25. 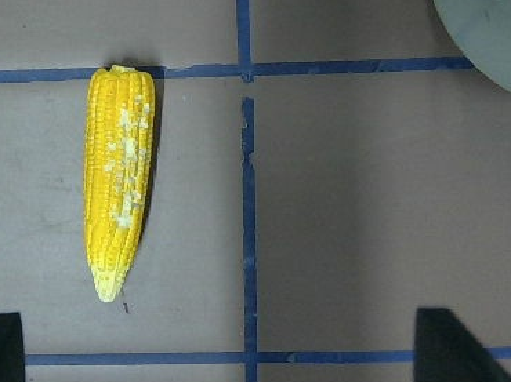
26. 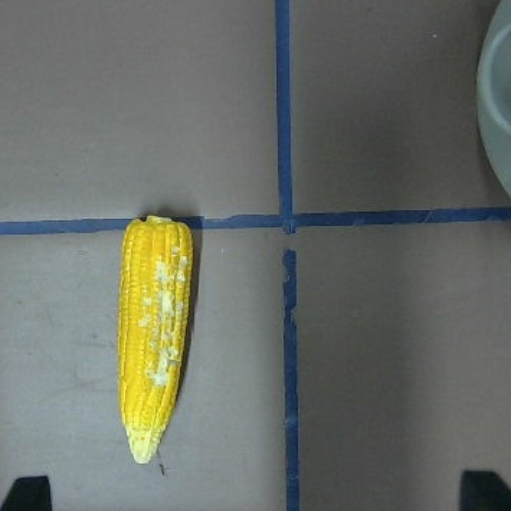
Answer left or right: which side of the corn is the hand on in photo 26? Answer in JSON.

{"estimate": "right"}

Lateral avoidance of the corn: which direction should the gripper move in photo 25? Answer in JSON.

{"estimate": "right"}

